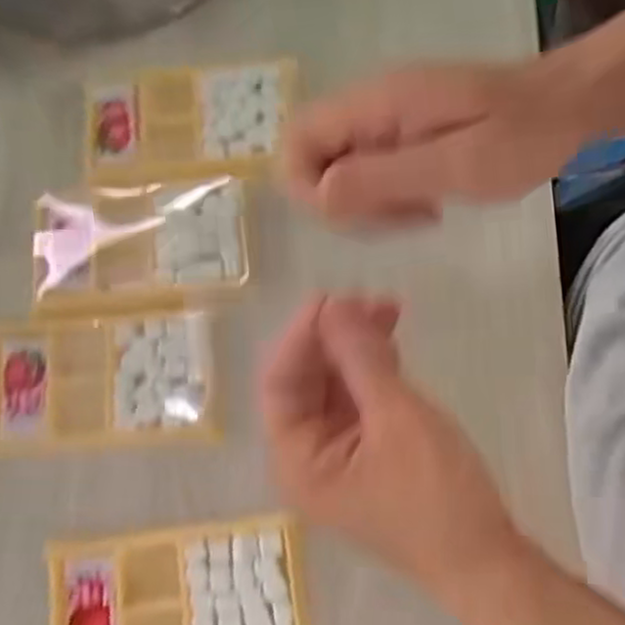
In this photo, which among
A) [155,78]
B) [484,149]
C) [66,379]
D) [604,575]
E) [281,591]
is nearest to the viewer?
[484,149]

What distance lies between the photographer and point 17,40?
0.458 meters

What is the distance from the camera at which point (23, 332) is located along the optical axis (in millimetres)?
420

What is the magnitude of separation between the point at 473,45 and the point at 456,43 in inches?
0.50

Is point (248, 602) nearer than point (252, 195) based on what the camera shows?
Yes

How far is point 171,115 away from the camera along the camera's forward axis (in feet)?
1.482

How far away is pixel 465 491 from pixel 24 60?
39.3 centimetres

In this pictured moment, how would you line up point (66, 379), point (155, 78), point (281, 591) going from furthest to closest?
1. point (155, 78)
2. point (66, 379)
3. point (281, 591)

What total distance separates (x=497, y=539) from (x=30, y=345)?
0.950 feet

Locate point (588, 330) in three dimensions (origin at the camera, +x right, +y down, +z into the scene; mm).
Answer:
(147, 9, 383)

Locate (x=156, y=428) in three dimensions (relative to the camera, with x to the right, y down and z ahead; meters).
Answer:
(-0.087, 0.065, 0.400)

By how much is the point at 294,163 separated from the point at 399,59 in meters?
0.288

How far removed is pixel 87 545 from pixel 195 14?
0.341 meters

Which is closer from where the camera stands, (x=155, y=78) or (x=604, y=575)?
(x=604, y=575)

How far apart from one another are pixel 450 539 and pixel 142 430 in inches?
8.37

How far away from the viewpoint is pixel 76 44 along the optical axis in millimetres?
473

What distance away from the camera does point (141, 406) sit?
1.323 ft

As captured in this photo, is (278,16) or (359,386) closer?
(359,386)

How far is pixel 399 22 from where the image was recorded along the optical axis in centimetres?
49.9

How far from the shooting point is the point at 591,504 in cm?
35.0

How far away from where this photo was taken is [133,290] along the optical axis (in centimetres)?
42.8

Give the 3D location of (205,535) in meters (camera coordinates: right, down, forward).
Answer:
(-0.057, 0.119, 0.385)

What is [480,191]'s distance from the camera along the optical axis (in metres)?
0.264
